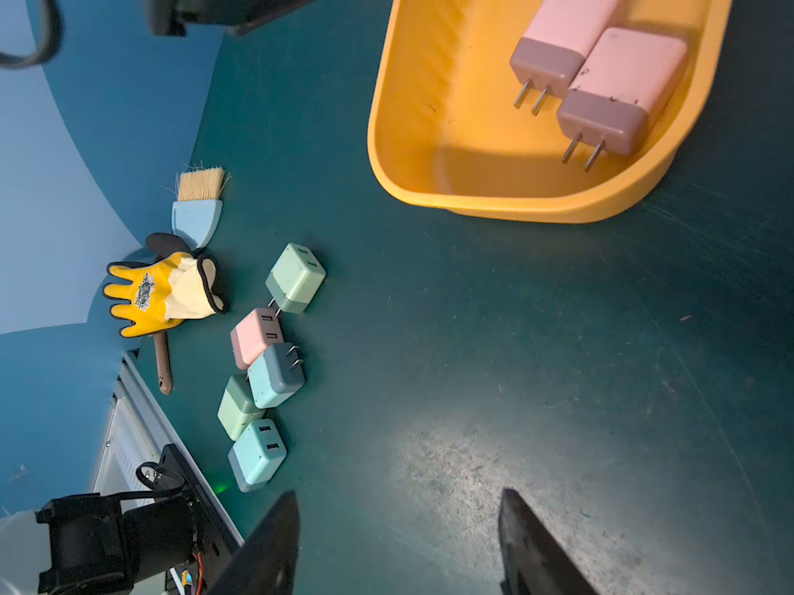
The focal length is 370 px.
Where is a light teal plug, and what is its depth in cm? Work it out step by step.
Pixel: (293, 280)
Opposite edges: (278, 306), (311, 251)
Apparent size = √((311 - 278)² + (306 - 251)²) = 64 px
True size ≈ 5.4 cm
Depth = focal length · true size / apparent size = 370 · 5.4 / 64 = 31.2 cm
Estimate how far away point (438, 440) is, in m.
0.25
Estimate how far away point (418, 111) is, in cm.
25.1
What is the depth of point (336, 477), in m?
0.30
